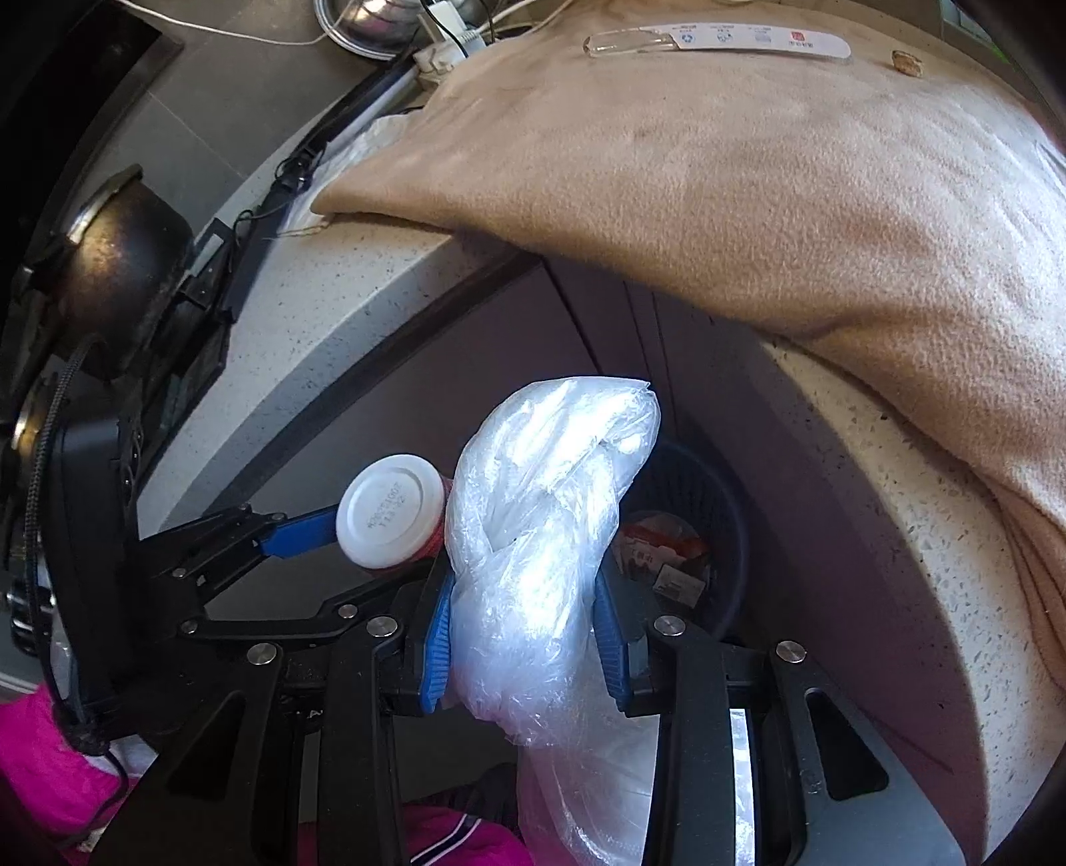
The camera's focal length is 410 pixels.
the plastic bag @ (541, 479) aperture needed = 3.9 cm
